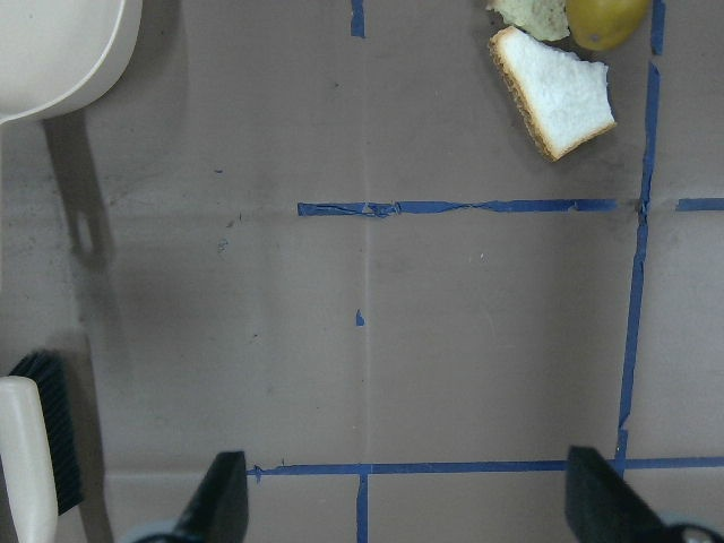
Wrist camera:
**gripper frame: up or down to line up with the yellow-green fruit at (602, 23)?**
Up

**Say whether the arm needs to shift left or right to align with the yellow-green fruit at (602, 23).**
Right

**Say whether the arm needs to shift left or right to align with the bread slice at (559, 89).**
Right

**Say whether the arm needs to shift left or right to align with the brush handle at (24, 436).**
Left

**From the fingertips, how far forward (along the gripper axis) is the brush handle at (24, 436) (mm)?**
247 mm

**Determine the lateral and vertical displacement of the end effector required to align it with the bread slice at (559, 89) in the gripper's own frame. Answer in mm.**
139 mm to the right and 170 mm up

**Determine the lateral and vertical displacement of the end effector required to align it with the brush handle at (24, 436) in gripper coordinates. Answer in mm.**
284 mm to the left and 102 mm down

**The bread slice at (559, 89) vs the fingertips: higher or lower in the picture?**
Higher

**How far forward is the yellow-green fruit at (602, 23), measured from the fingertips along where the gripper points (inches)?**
9.1 in

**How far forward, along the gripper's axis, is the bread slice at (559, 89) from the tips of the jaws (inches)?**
10.6 in

